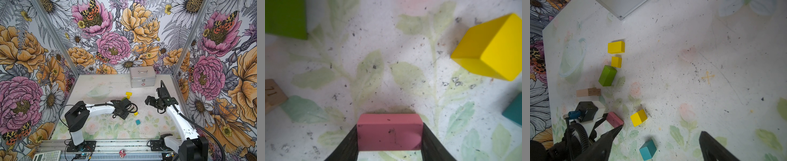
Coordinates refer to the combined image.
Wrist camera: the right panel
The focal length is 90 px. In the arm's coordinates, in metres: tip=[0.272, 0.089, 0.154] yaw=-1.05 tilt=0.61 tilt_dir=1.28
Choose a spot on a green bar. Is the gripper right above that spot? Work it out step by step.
Green bar: pixel (608, 76)
Going straight down, the gripper lands at: (680, 104)
Gap right in the image ≈ -0.224 m
Gap up in the image ≈ 0.071 m
Image right, in the arm's axes = (cos(yaw), sin(yaw)) = (cos(-1.05), sin(-1.05)) = (0.498, -0.867)
Image up, in the arm's axes = (-sin(yaw), cos(yaw)) = (0.867, 0.498)
Move = gap right · image right + gap up · image up = -0.224 · (0.498, -0.867) + 0.071 · (0.867, 0.498) = (-0.050, 0.230) m
Goal = tip + move = (0.272, 0.089) + (-0.050, 0.230) = (0.222, 0.319) m
Length of the move = √((-0.050)² + 0.230²) = 0.235 m
Lined up (within 0.02 m)? 0.235 ≥ 0.02, so no
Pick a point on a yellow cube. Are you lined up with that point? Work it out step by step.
Yellow cube: pixel (638, 118)
Going straight down, the gripper lands at: (680, 104)
Gap right in the image ≈ -0.104 m
Gap up in the image ≈ -0.036 m
Image right, in the arm's axes = (cos(yaw), sin(yaw)) = (cos(-1.05), sin(-1.05)) = (0.498, -0.867)
Image up, in the arm's axes = (-sin(yaw), cos(yaw)) = (0.867, 0.498)
Move = gap right · image right + gap up · image up = -0.104 · (0.498, -0.867) + (-0.036) · (0.867, 0.498) = (-0.083, 0.072) m
Goal = tip + move = (0.272, 0.089) + (-0.083, 0.072) = (0.189, 0.161) m
Length of the move = √((-0.083)² + 0.072²) = 0.110 m
Lined up (within 0.02 m)? 0.110 ≥ 0.02, so no
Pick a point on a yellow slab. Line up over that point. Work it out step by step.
Yellow slab: pixel (616, 47)
Going straight down, the gripper lands at: (680, 104)
Gap right in the image ≈ -0.199 m
Gap up in the image ≈ 0.156 m
Image right, in the arm's axes = (cos(yaw), sin(yaw)) = (cos(-1.05), sin(-1.05)) = (0.498, -0.867)
Image up, in the arm's axes = (-sin(yaw), cos(yaw)) = (0.867, 0.498)
Move = gap right · image right + gap up · image up = -0.199 · (0.498, -0.867) + 0.156 · (0.867, 0.498) = (0.036, 0.250) m
Goal = tip + move = (0.272, 0.089) + (0.036, 0.250) = (0.308, 0.339) m
Length of the move = √(0.036² + 0.250²) = 0.253 m
Lined up already (within 0.02 m)? 0.253 ≥ 0.02, so no
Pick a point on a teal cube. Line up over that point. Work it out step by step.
Teal cube: pixel (647, 149)
Going straight down, the gripper lands at: (680, 104)
Gap right in the image ≈ -0.076 m
Gap up in the image ≈ -0.110 m
Image right, in the arm's axes = (cos(yaw), sin(yaw)) = (cos(-1.05), sin(-1.05)) = (0.498, -0.867)
Image up, in the arm's axes = (-sin(yaw), cos(yaw)) = (0.867, 0.498)
Move = gap right · image right + gap up · image up = -0.076 · (0.498, -0.867) + (-0.110) · (0.867, 0.498) = (-0.133, 0.011) m
Goal = tip + move = (0.272, 0.089) + (-0.133, 0.011) = (0.139, 0.100) m
Length of the move = √((-0.133)² + 0.011²) = 0.133 m
Lined up already (within 0.02 m)? 0.133 ≥ 0.02, so no
